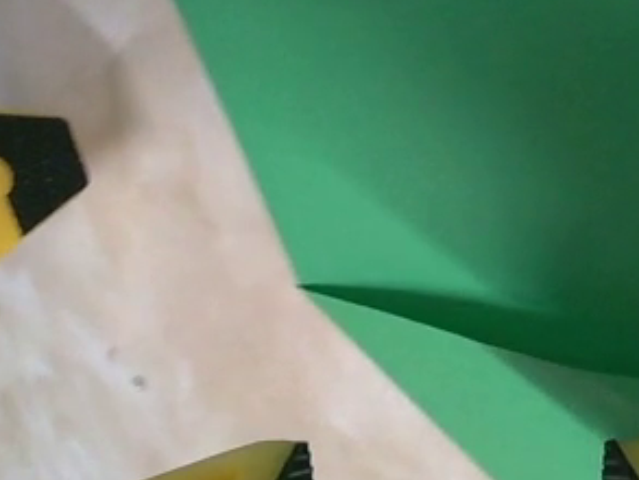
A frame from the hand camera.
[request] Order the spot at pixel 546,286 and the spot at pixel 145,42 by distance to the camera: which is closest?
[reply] the spot at pixel 546,286
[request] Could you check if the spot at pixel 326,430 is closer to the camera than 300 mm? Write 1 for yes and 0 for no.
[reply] 1
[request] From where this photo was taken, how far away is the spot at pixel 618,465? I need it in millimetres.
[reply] about 84 mm
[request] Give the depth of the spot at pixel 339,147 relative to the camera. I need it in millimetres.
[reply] about 133 mm
